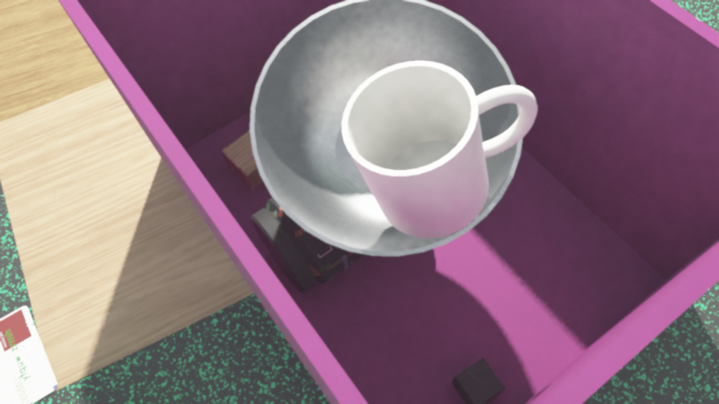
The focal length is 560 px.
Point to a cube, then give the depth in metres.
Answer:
(477,383), 0.427 metres

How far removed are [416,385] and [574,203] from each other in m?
0.225

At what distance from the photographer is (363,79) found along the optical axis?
451 mm

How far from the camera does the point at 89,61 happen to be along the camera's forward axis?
6.202ft

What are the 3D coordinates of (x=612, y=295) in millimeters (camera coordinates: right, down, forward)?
(217, 80, 483)

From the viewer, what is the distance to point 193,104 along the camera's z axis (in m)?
0.533

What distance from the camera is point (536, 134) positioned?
0.524 m

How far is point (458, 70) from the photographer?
1.400ft

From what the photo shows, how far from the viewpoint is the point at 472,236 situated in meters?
0.514

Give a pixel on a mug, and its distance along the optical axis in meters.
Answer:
(421, 133), 0.393 meters

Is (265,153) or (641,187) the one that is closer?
(265,153)

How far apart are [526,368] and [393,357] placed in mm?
108

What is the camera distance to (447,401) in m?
0.448

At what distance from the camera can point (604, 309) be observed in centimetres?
47.8

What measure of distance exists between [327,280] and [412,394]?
114 millimetres

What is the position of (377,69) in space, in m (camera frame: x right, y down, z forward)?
(0.014, -0.105, 0.448)

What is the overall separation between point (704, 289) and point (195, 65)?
0.419 meters

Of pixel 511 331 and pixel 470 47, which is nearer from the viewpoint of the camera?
pixel 470 47

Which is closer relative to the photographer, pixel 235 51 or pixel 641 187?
pixel 641 187
